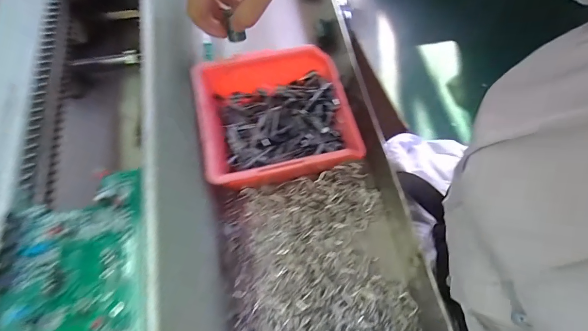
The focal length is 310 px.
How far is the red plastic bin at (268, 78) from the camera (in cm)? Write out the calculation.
Opposite edges: (199, 134), (351, 108)
Actual size ≈ 14.2 cm
Size in pixels = √((351 - 199)² + (134 - 108)²) = 154 px
Distance from the camera = focal length × actual size / size in pixels = 310 × 14.2 / 154 = 28.6 cm
